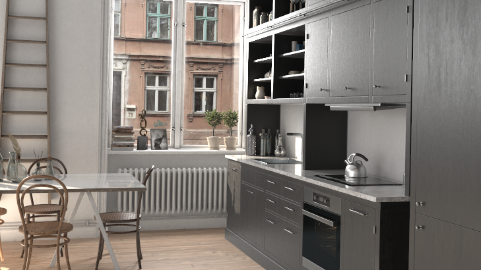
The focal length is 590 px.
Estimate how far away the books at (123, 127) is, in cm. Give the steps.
Edge pixels: (112, 127), (133, 127)
Real size ≈ 24.7 cm
Size in pixels = 133 - 112 = 21 px
Depth = focal length × real size / size in pixels = 590 × 24.7 / 21 = 694.0 cm
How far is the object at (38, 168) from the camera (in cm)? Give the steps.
Edge pixels: (33, 149), (33, 175)
Real size ≈ 24.1 cm
Size in pixels = 175 - 149 = 26 px
Depth = focal length × real size / size in pixels = 590 × 24.1 / 26 = 546.9 cm
